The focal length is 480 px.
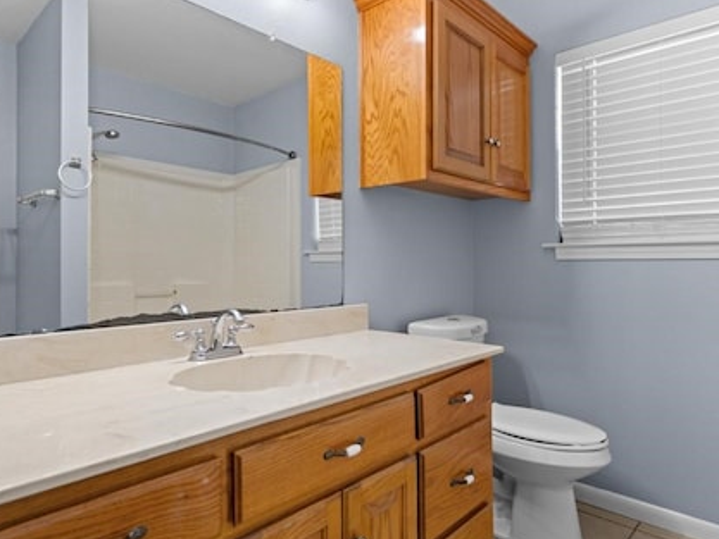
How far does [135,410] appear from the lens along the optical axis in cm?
81

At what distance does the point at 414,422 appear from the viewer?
120cm

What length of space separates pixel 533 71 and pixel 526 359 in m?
1.42

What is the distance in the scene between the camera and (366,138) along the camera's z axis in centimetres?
189

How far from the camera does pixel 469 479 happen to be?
1399 millimetres

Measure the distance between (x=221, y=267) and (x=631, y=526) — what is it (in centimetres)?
201

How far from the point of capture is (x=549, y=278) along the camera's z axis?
95.1 inches

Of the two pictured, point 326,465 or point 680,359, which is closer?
point 326,465

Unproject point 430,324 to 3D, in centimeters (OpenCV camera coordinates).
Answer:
(29, 24, 209)

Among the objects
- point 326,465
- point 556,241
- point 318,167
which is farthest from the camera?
point 556,241

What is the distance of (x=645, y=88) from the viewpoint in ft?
7.12

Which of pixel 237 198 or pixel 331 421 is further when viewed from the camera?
pixel 237 198

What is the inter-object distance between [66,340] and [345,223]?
3.57 feet

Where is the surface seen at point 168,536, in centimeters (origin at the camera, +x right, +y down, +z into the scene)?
(-28, 40, 68)

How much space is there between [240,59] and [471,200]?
1.51m

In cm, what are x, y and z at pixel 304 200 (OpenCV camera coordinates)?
(-21, -25, 175)

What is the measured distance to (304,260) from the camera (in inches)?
68.0

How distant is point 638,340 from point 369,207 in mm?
1286

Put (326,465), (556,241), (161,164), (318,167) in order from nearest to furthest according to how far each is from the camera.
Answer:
(326,465)
(161,164)
(318,167)
(556,241)

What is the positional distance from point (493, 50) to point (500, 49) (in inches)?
3.4

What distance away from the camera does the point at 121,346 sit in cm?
118

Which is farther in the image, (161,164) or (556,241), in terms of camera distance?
(556,241)

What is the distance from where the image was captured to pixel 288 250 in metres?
1.67
